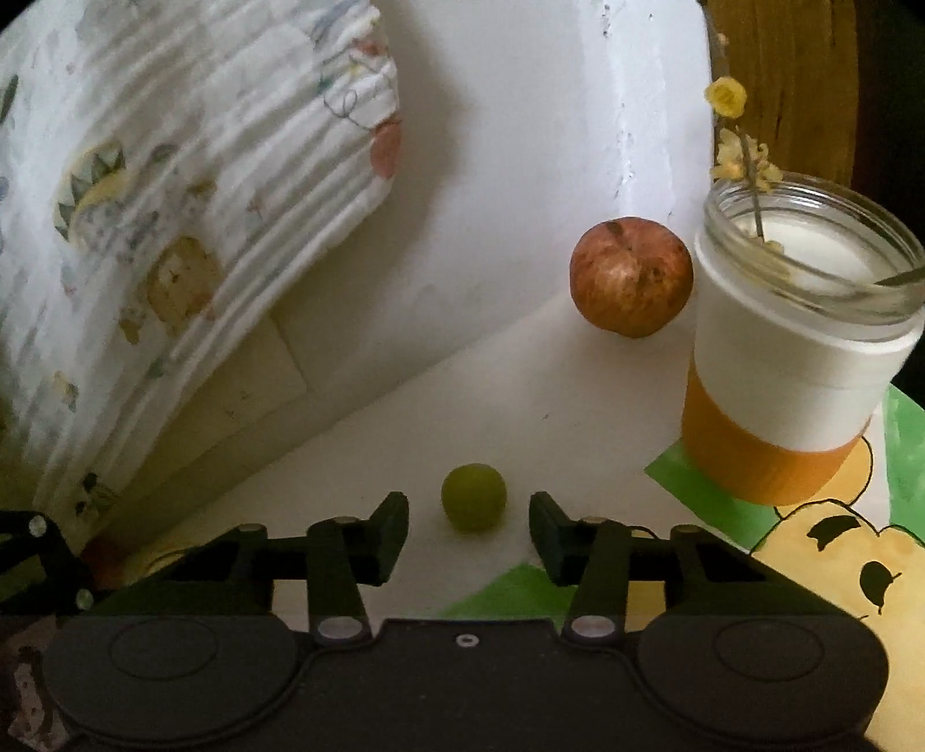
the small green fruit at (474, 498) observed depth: 16 cm
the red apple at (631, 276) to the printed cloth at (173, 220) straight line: 19 cm
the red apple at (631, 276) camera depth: 19 cm
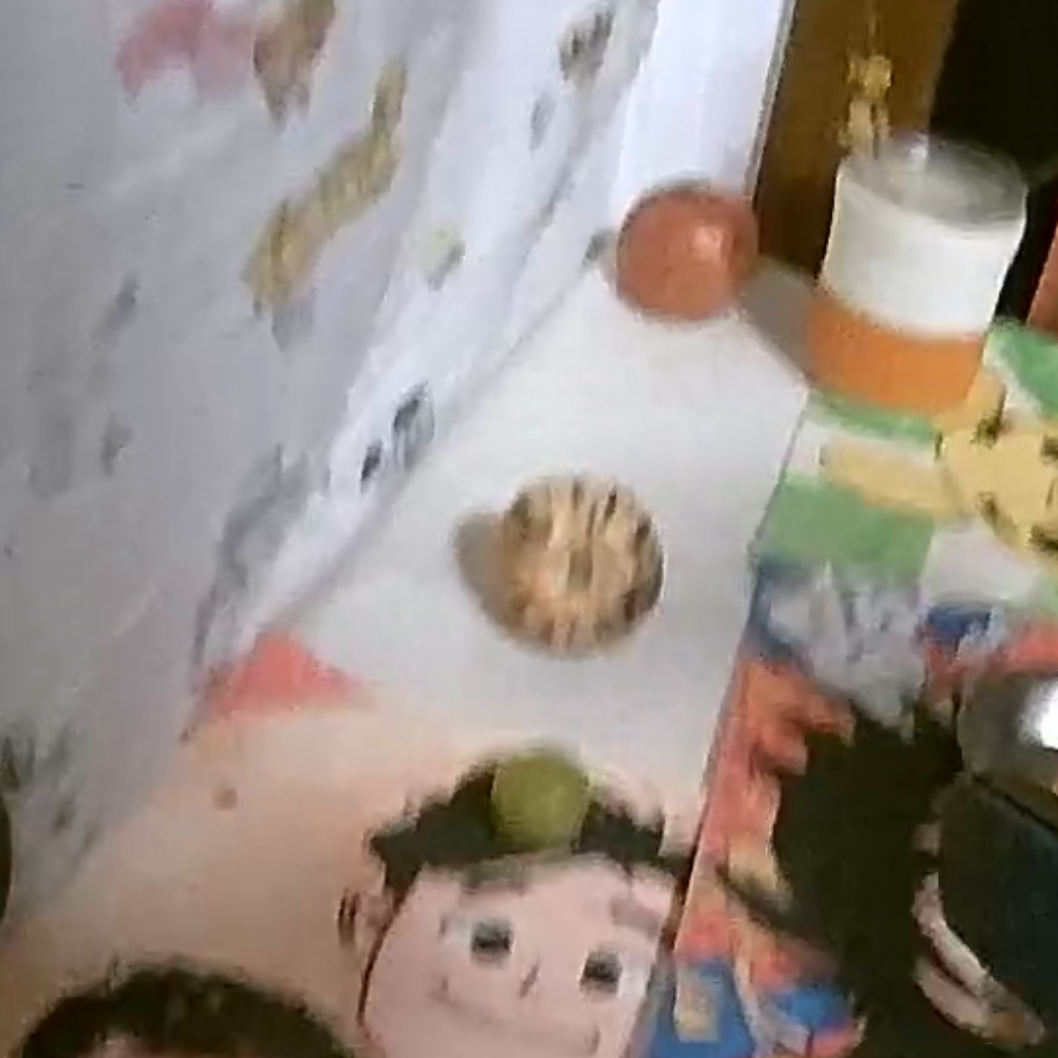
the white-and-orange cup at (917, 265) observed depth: 58 cm
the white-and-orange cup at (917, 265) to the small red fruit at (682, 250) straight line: 11 cm
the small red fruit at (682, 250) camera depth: 65 cm
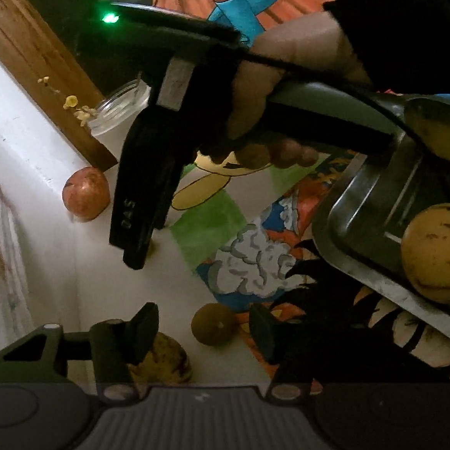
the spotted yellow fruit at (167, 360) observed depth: 15 cm
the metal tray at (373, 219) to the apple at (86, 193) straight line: 31 cm
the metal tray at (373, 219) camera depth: 17 cm
